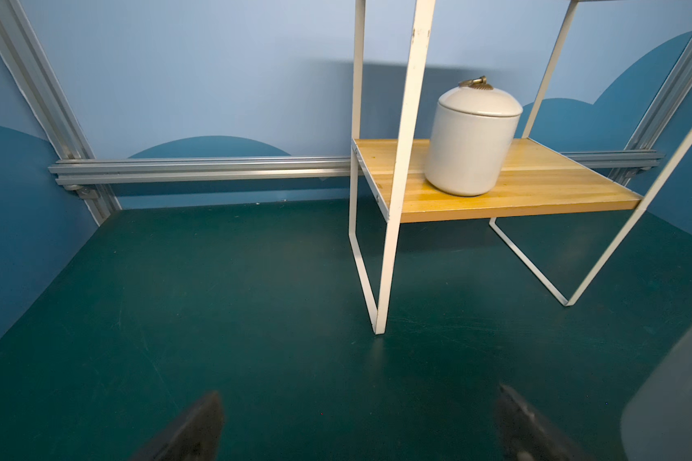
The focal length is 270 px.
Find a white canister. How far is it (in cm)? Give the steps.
Location: (477, 111)
Edge pixels: (433, 123), (508, 149)
Size in the image = √((508 − 433)² + (149 − 123)²) = 79 px
Real size ≈ 7.0 cm
Depth = focal length × real size / size in the image = 270 × 7.0 / 79 = 23.9 cm
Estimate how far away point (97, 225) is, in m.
0.496
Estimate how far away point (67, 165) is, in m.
0.431
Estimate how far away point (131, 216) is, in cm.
48.3
